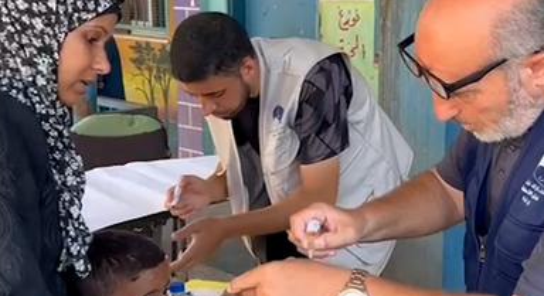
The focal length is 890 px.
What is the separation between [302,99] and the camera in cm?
275

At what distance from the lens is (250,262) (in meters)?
5.86

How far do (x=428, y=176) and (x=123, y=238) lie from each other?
75cm

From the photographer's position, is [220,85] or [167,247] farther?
[167,247]

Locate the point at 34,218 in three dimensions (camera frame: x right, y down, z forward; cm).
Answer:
(-39, 12, 148)

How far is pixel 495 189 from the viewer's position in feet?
5.84

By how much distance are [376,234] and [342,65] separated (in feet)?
3.06

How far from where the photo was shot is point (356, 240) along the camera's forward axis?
6.49 ft

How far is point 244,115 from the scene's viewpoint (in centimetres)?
295

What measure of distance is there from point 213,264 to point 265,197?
2737mm

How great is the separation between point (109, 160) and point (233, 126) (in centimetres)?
236

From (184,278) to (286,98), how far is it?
3.08 feet

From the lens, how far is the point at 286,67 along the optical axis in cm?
280

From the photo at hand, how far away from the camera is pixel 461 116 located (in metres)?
1.64

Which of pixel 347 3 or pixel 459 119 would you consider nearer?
pixel 459 119

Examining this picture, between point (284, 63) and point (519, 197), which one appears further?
point (284, 63)

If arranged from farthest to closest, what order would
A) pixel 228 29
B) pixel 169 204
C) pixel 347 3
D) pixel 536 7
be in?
pixel 347 3
pixel 169 204
pixel 228 29
pixel 536 7

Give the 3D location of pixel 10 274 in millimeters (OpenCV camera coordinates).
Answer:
(-398, 192, 1384)

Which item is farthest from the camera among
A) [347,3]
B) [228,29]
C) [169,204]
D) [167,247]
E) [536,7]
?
[347,3]

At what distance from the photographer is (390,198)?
2.11 metres

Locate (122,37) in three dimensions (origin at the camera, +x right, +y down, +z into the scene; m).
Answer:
(-1.53, -1.13, 9.19)

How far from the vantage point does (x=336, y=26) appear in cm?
710

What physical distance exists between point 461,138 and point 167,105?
23.2ft
